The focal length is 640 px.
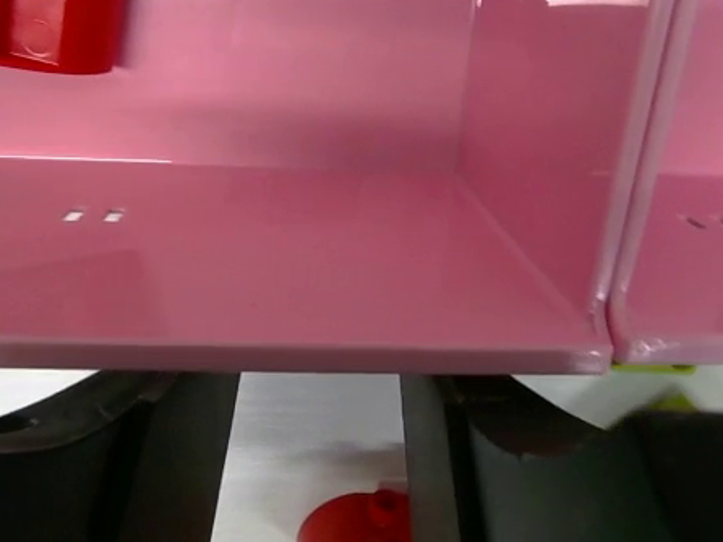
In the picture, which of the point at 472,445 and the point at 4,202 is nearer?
the point at 472,445

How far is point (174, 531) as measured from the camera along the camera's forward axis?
95 millimetres

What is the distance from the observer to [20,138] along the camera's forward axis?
5.17 inches

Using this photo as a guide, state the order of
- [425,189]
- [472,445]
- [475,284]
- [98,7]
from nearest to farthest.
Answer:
[472,445]
[475,284]
[98,7]
[425,189]

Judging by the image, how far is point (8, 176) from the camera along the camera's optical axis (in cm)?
12.2

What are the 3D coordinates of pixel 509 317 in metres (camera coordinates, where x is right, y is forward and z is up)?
(0.019, 0.082, -0.006)

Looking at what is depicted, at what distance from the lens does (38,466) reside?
5.4 cm

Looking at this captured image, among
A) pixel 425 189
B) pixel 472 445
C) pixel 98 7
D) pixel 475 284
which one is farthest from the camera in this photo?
pixel 425 189

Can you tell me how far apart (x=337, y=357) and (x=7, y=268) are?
0.048 metres

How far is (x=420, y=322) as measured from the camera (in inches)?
3.15

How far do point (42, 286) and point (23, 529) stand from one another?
3.6cm

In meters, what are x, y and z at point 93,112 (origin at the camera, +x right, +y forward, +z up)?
(-0.057, 0.131, 0.033)

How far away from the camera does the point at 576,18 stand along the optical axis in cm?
8.4

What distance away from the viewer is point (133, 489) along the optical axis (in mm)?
77

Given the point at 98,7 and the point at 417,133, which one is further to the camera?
the point at 417,133

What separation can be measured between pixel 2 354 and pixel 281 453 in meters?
0.112

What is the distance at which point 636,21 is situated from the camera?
0.230 feet

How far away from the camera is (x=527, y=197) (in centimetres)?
10.0

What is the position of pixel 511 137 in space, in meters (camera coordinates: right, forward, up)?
(0.025, 0.107, 0.023)

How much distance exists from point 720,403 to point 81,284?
0.564ft

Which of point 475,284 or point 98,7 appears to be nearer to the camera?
point 475,284

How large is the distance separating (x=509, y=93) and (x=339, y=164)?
0.044 meters

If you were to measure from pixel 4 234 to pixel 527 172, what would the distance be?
0.082 metres
